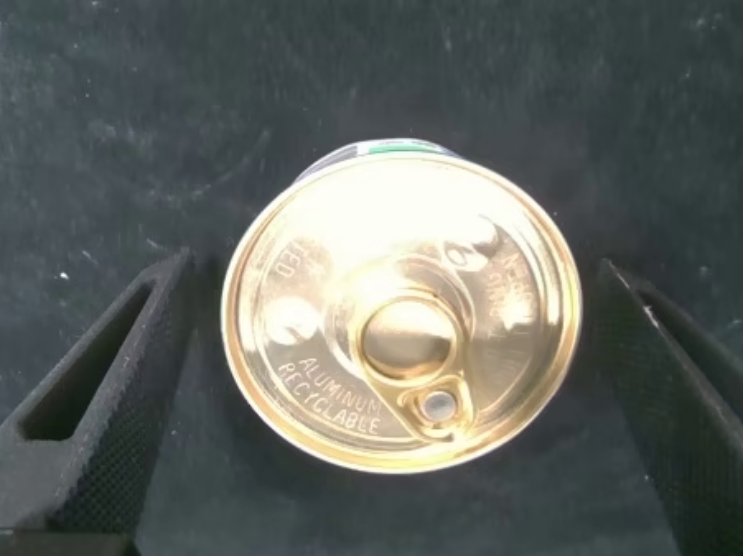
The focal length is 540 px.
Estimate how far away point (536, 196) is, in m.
0.121
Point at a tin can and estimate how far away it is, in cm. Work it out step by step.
Pixel: (401, 306)
Edges: (246, 235), (555, 389)
Span in the image = sqrt((555 - 246)^2 + (389 - 235)^2) = 345 px
Actual span ≈ 6.1 cm
Distance from the camera = focal length * actual span / span in the image = 540 * 6.1 / 345 = 9.5 cm
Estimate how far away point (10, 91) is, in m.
0.115
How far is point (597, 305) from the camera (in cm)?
12.6
